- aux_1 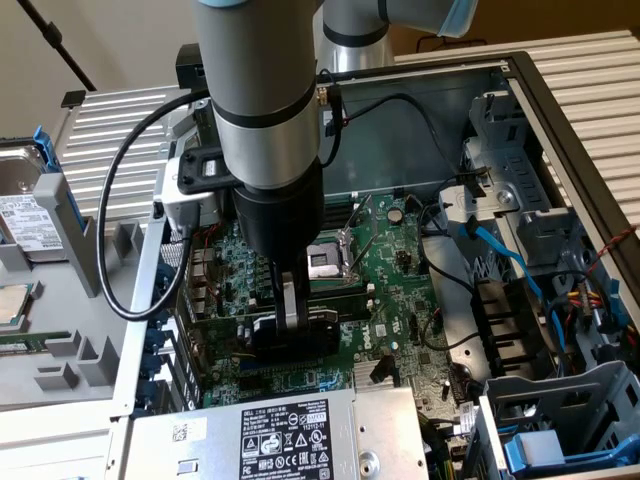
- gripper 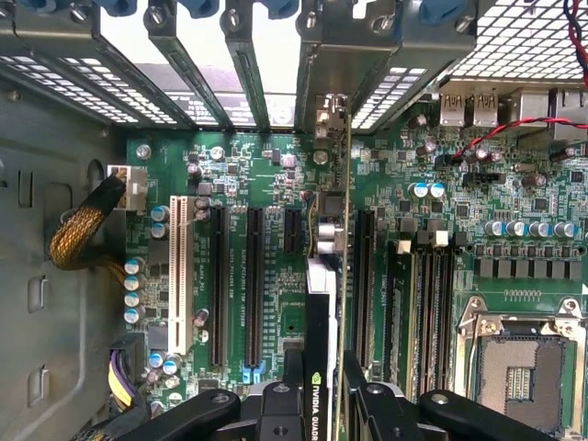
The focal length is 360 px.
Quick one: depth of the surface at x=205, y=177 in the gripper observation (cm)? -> 20.5 cm.
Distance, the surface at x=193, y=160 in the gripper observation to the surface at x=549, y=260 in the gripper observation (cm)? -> 21.3 cm.
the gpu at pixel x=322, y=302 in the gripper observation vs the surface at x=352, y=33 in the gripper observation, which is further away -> The gpu at pixel x=322, y=302 in the gripper observation.
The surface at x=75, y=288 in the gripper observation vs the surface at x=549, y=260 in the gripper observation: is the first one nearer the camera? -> Yes.
